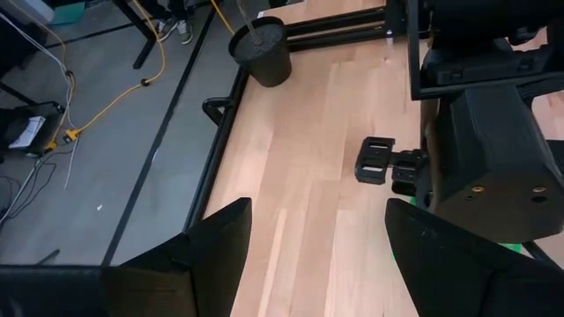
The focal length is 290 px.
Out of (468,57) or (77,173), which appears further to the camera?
(77,173)

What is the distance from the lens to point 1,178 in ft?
8.511

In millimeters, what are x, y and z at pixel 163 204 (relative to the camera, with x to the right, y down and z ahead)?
(-751, 268, 1764)

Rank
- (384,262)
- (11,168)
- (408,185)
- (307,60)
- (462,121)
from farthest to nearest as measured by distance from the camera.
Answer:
(11,168) → (307,60) → (384,262) → (408,185) → (462,121)

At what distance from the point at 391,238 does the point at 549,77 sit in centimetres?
13.4

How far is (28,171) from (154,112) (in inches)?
52.85

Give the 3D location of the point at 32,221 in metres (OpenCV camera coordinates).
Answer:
(-1.919, 0.456, 2.146)

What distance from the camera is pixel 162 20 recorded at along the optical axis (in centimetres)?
273.0

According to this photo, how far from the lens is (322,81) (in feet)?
1.888

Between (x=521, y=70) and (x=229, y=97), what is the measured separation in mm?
535

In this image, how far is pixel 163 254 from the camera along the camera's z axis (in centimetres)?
6.4

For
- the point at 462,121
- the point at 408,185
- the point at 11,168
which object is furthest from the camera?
the point at 11,168

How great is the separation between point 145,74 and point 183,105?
73.7 cm

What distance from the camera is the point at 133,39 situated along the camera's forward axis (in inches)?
118.48

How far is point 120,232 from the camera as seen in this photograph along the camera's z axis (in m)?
1.781

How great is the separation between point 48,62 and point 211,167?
4.235 m

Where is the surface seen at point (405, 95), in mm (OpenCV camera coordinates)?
(209, -114, 490)

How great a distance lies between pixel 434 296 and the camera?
0.076 metres

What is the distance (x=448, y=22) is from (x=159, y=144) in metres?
2.141

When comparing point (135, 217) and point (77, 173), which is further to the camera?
point (77, 173)

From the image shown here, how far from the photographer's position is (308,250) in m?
0.424

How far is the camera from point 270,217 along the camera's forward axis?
1.545ft

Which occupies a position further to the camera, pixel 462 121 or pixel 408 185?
pixel 408 185
